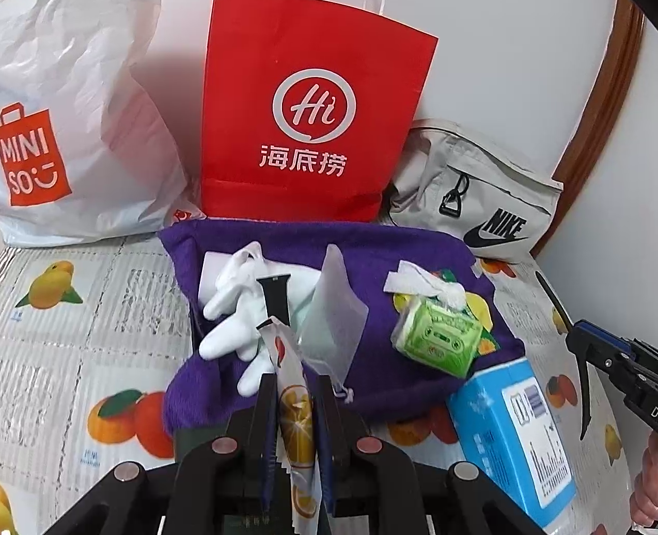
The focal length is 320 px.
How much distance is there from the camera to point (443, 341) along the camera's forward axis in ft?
0.86

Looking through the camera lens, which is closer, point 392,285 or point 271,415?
point 271,415

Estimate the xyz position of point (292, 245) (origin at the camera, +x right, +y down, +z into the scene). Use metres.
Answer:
(-0.040, -0.025, 0.348)

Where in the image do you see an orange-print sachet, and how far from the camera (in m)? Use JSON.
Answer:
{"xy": [294, 427], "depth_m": 0.094}

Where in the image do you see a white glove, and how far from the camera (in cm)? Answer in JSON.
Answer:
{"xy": [232, 327], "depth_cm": 21.2}

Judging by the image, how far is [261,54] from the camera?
0.25 metres

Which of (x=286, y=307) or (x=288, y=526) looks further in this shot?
(x=286, y=307)

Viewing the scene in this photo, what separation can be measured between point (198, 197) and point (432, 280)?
292 mm

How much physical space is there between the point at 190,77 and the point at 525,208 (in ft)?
1.72

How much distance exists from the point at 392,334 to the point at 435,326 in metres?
0.04

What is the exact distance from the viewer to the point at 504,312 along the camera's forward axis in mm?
410

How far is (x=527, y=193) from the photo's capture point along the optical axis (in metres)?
0.44

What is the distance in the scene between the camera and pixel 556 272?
2.071 ft

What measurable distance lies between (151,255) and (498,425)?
370mm

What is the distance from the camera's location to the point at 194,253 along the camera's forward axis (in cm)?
27.6

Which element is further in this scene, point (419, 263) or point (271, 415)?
point (419, 263)

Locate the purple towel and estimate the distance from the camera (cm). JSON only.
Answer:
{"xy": [394, 242], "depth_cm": 39.9}

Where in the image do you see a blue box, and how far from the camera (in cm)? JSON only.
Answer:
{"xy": [514, 441], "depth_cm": 19.7}

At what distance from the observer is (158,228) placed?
31.6cm

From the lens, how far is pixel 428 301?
28.3cm

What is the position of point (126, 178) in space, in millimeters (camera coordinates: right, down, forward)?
(-186, -90, 247)
